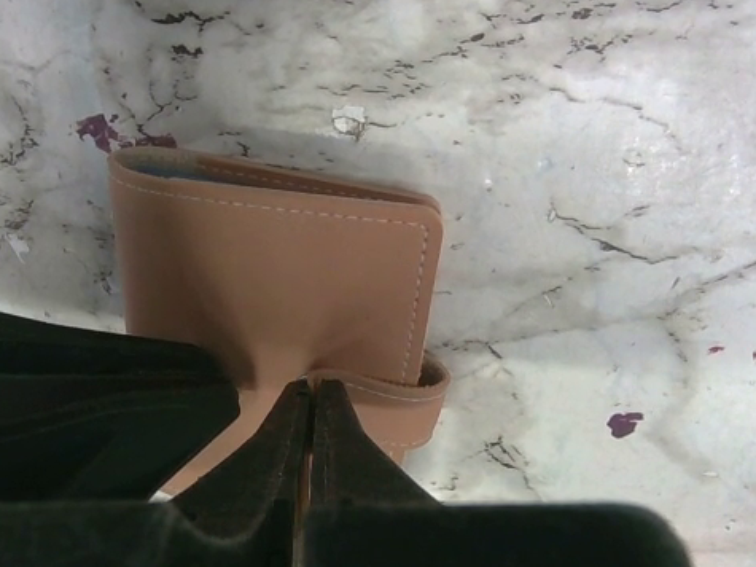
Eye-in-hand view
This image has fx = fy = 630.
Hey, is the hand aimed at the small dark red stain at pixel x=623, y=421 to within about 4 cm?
nope
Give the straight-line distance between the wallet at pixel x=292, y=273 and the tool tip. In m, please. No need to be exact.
around 0.03 m
